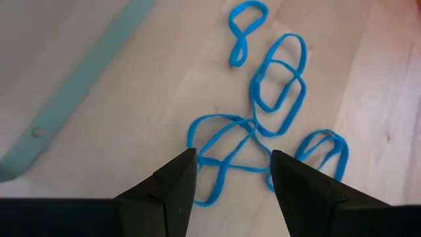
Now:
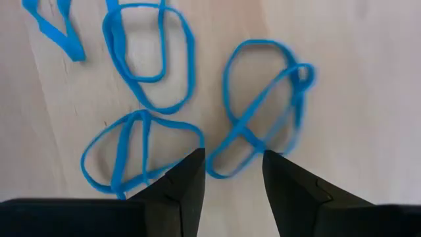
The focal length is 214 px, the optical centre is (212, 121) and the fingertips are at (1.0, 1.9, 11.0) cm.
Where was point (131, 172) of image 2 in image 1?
[216, 155]
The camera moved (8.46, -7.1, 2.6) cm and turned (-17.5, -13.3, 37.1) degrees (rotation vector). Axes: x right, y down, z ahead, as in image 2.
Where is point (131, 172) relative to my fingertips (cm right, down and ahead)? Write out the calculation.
Same point in image 1: (216, 155)
Lens distortion: small
With the camera's turn undone = (216, 155) rotated by (17.5, 13.3, -37.1) degrees = (263, 67)
Parallax in x = 263 - 131 = 132 px
Pixels from centre = 263 - 212 = 51 px
Depth = (focal length * move right - pixels from centre * move ahead) / parallax = (214 * 8.46 - 51 * 2.6) / 132 = (1810.44 - 132.6) / 132 = 1677.84 / 132 = 12.7 cm
Right of the camera = (x - centre x) * depth / focal length = (131 - 212) * 12.7 / 214 = -4.8 cm
Down from the camera = (y - centre y) * depth / focal length = (172 - 121) * 12.7 / 214 = 3.0 cm
Offset = (right, down, depth) - fingertips = (-4.8, 3.0, 12.7) - (1.0, 1.9, 11.0) = (-5.8, 1.1, 1.7) cm
Between the fingers? no
